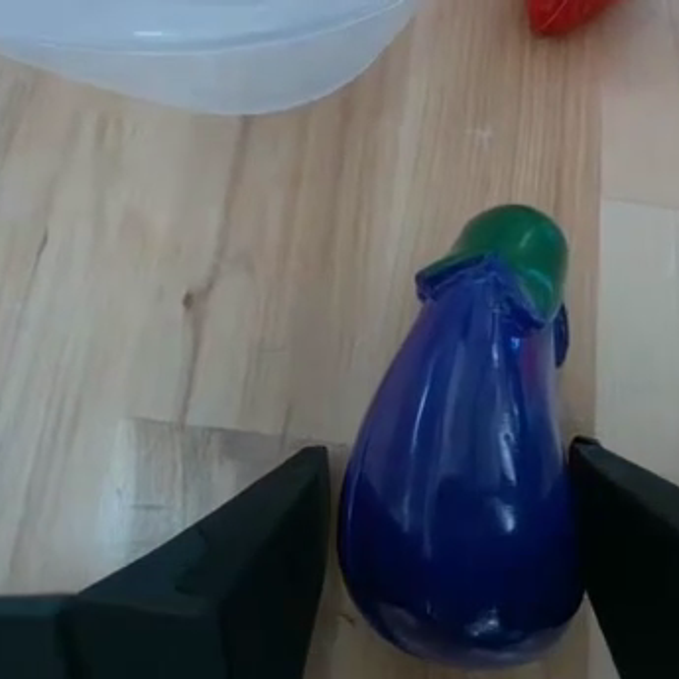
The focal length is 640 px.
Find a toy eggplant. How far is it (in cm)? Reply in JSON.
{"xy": [461, 491], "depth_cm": 8.5}
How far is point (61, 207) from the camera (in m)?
0.125
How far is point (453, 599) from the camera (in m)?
0.084
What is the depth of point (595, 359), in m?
0.125
